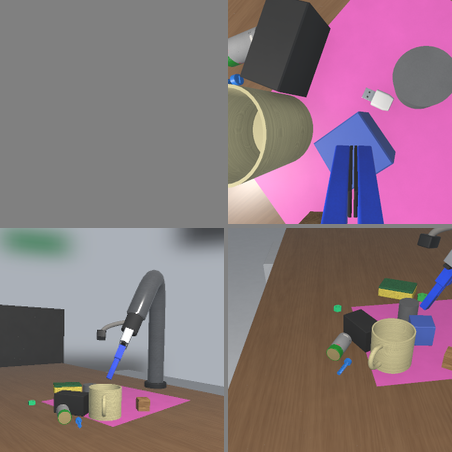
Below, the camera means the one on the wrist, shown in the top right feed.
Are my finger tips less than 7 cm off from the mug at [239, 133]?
No.

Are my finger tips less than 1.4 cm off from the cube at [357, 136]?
No.

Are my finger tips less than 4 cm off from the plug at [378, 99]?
No.

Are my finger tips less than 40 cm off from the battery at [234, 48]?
Yes.

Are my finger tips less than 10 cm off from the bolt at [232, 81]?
No.

